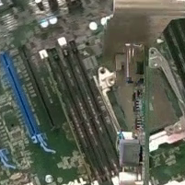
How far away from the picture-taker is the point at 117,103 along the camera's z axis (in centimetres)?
37.6

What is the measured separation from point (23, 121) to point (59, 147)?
0.046 metres

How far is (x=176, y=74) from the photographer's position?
37.9 centimetres

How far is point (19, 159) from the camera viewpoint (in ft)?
1.218

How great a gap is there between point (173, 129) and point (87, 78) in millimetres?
102

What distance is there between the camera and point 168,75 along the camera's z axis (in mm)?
376

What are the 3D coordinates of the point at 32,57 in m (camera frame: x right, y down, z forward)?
(-0.061, -0.035, 0.384)

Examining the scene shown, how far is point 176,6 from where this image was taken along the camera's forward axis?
0.119m

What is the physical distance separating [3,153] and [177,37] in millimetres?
213

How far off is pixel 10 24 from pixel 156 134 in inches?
7.38

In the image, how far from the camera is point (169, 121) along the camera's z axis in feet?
1.218

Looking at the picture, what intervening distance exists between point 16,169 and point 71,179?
0.186ft

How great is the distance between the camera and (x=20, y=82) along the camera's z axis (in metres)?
0.380

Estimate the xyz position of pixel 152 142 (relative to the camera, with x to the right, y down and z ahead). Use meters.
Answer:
(0.061, 0.050, 0.364)

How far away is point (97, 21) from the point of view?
0.388 metres

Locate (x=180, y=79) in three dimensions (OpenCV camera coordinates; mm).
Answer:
(91, -13, 379)

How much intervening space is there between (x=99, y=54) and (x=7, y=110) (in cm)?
11.1

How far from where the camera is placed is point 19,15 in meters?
0.391
